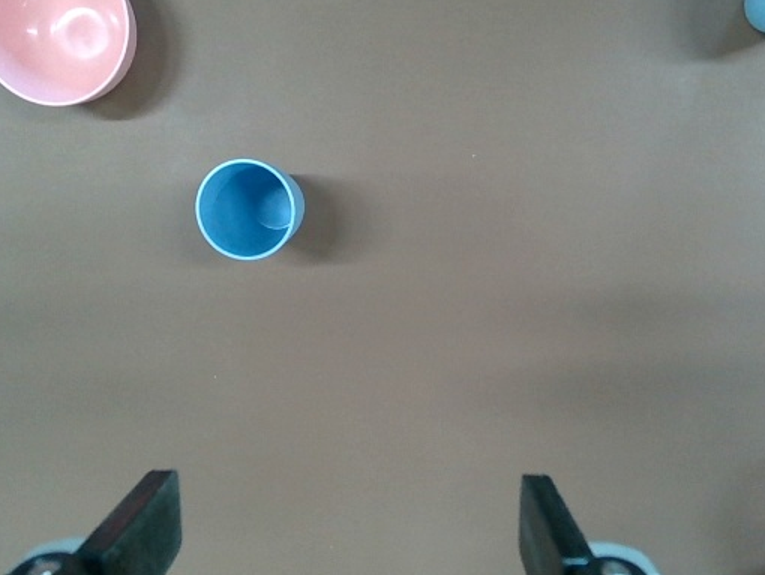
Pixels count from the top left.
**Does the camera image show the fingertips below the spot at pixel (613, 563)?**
No.

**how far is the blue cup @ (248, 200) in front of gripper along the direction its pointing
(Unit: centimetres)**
39.5 centimetres.

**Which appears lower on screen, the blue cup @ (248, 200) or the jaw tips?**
The jaw tips.

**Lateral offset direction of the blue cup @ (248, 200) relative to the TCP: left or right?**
Left.

